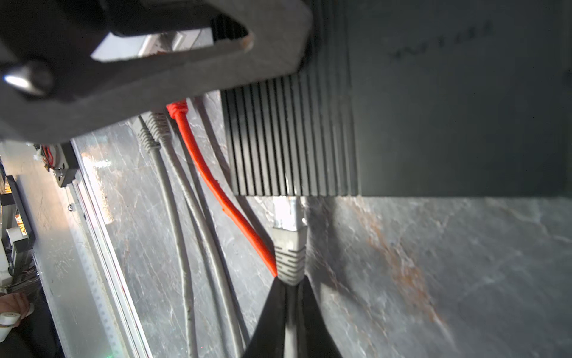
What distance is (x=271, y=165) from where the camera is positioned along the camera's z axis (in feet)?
0.226

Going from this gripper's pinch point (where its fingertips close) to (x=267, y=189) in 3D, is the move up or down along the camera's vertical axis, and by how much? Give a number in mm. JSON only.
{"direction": "up", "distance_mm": 45}

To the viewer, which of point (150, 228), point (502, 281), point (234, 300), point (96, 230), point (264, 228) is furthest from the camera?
point (96, 230)

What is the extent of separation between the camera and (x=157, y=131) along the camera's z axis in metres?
0.132

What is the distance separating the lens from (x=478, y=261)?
0.068 m

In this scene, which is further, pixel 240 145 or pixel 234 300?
pixel 234 300

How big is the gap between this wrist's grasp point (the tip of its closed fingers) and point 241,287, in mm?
52

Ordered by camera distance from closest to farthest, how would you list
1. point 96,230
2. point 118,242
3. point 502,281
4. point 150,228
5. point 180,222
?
point 502,281 → point 180,222 → point 150,228 → point 118,242 → point 96,230

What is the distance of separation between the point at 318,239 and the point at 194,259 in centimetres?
10.9

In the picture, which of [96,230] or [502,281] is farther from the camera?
[96,230]

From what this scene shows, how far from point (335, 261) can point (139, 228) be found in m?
0.197

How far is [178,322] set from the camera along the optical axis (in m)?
0.185

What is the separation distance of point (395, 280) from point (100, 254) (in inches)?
14.02

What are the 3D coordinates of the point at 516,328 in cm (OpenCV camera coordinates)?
(7.5, 4.8, 6.6)

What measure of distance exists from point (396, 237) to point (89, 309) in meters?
0.488

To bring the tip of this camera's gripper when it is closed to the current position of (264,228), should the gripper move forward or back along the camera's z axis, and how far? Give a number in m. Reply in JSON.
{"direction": "forward", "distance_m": 0.020}

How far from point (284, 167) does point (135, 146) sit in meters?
0.175

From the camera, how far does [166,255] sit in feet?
0.580

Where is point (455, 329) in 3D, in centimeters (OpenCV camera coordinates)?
(6.2, 5.5, 7.5)

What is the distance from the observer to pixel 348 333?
0.097 m

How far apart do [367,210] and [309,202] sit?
0.027 meters

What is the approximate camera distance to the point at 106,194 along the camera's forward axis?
8.99 inches

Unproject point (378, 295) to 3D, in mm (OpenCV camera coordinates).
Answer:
(39, 50, 87)

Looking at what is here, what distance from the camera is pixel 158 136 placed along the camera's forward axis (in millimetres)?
133

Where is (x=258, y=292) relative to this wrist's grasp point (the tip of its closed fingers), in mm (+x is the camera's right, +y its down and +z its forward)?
(-18, 20, 31)

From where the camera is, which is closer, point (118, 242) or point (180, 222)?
point (180, 222)

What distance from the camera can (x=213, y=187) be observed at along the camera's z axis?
0.115 metres
